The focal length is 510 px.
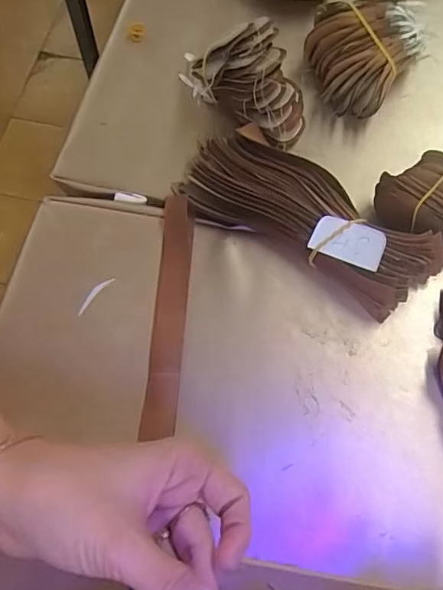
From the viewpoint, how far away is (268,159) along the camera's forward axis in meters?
0.36

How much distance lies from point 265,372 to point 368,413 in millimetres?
73

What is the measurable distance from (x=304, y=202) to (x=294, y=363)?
11.0cm

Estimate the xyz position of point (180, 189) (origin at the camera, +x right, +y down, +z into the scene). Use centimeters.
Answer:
(-2.7, -7.7, 37.5)

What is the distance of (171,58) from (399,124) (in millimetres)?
197

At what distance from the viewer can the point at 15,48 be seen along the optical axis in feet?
4.17

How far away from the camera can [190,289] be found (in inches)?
14.43

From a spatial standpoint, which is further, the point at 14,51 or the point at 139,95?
the point at 14,51

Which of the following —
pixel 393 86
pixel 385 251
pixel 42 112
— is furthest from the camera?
pixel 42 112

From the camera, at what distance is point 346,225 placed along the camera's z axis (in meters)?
0.33

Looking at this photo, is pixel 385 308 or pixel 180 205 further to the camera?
pixel 180 205

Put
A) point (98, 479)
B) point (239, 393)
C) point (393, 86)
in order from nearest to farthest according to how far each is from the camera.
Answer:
point (98, 479)
point (239, 393)
point (393, 86)

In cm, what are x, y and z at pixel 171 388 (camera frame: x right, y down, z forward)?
(-2.9, 6.0, 35.2)

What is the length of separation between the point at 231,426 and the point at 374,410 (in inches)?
3.70

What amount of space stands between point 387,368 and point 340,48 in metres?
0.24

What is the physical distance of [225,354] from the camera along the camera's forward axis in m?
0.35

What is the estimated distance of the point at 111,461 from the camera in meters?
0.26

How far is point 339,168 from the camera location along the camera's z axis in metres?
0.39

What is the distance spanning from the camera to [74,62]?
1.23 metres

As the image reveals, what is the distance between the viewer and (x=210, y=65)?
14.19 inches

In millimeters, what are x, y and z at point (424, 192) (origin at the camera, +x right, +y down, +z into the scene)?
(139, -70, 327)

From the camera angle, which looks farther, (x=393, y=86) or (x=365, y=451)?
(x=393, y=86)

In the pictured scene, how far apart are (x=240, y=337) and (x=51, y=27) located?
1.15 meters
